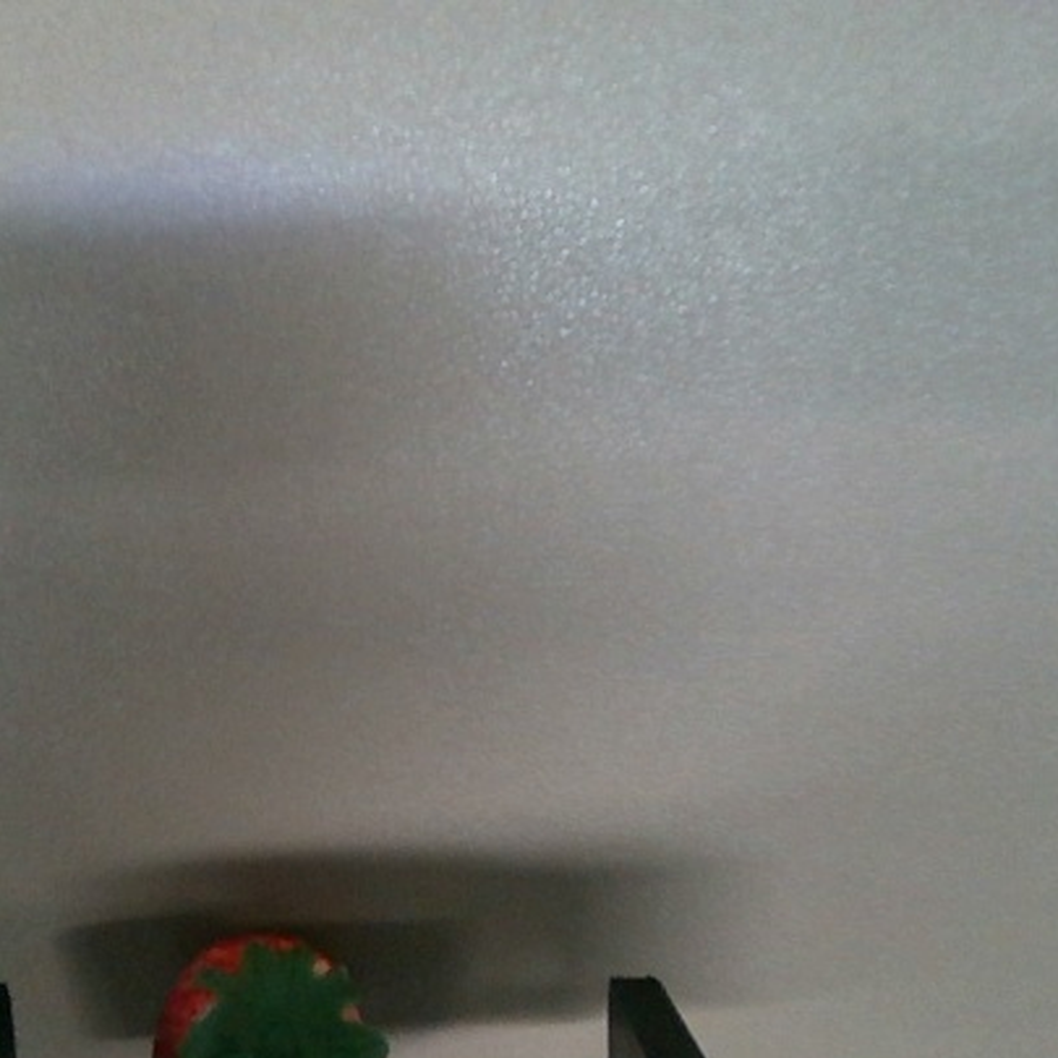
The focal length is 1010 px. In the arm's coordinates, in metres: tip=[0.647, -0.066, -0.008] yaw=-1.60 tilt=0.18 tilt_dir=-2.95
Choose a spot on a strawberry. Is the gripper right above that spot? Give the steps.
Strawberry: pixel (267, 1046)
Spot straight below the gripper: (313, 999)
Offset right in the image ~ -0.005 m
Offset up in the image ~ 0.009 m, after correcting for the viewing angle (in raw pixels, the point is below the landing spot)
Image right, in the arm's axes = (cos(yaw), sin(yaw)) = (cos(-1.60), sin(-1.60)) = (-0.029, -1.000)
Image up, in the arm's axes = (-sin(yaw), cos(yaw)) = (1.000, -0.029)
Move = offset right * image right + offset up * image up = -0.005 * (-0.029, -1.000) + 0.009 * (1.000, -0.029) = (0.009, 0.005) m
Target = tip + move = (0.647, -0.066) + (0.009, 0.005) = (0.656, -0.061) m
Length of the move = sqrt(0.009**2 + 0.005**2) = 0.010 m
Lined up (within 0.02 m)? 0.010 < 0.02, so yes
